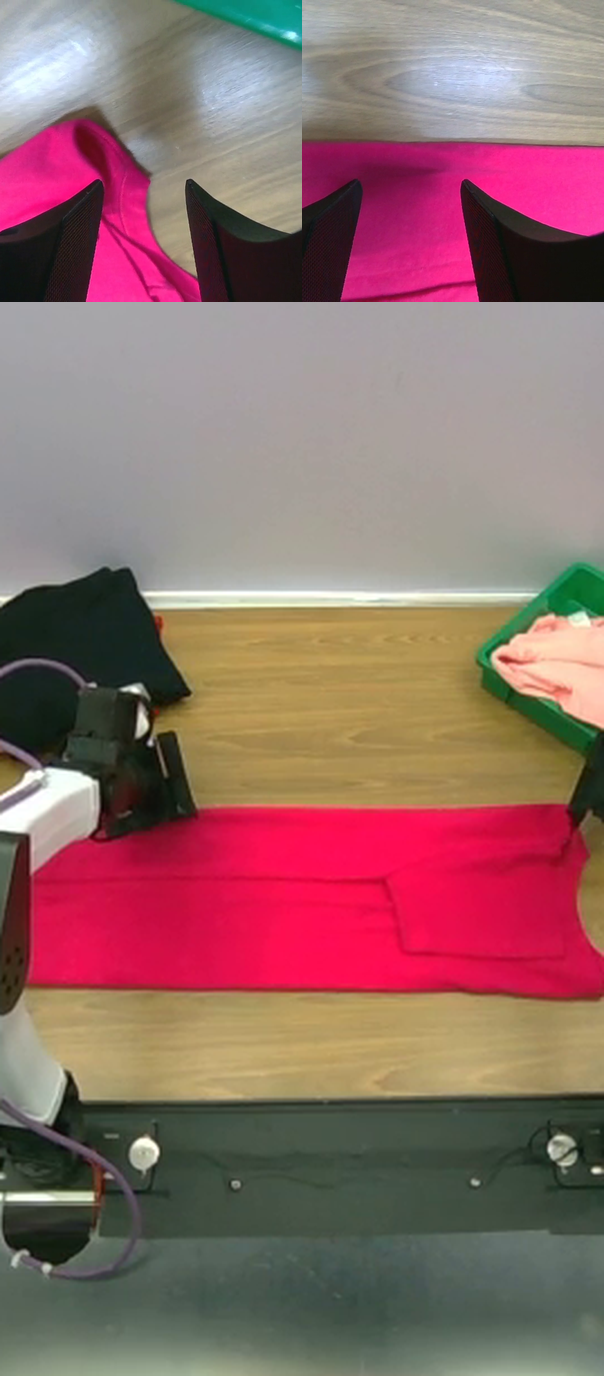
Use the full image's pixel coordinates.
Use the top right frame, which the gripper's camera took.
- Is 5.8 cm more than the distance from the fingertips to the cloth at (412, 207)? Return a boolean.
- True
